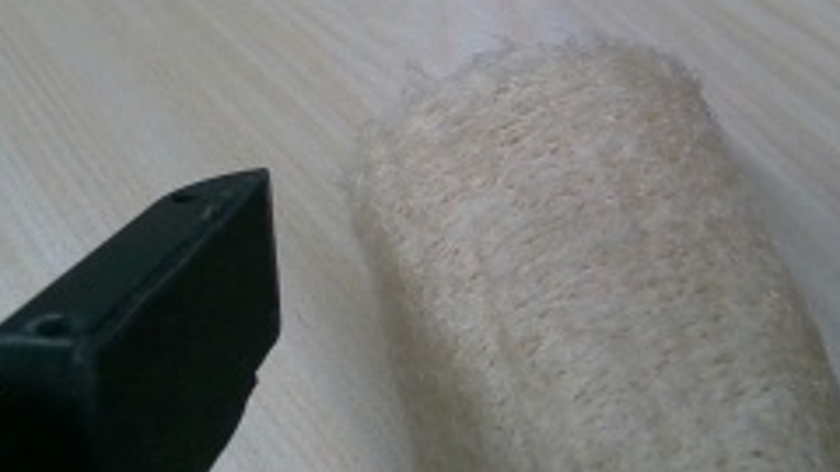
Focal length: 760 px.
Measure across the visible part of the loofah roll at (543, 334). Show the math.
True size ≈ 5.6 cm
Opposite edges: (400, 370), (784, 276)
Size in pixels = √((784 - 400)² + (370 - 276)²) = 395 px
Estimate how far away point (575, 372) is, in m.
0.092
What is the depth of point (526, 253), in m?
0.100
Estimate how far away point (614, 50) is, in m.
0.115
